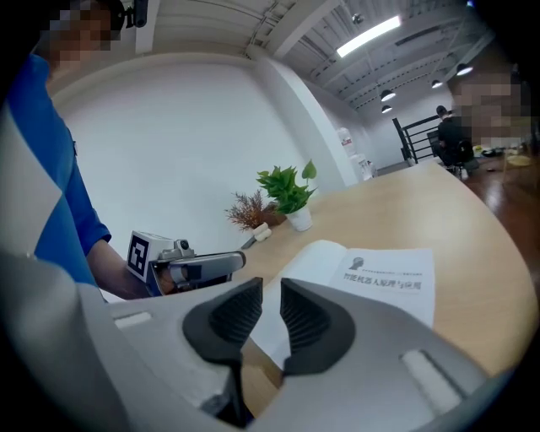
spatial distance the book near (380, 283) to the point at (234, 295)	21.9 centimetres
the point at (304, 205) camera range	50.4 centimetres
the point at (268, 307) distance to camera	24.4 centimetres
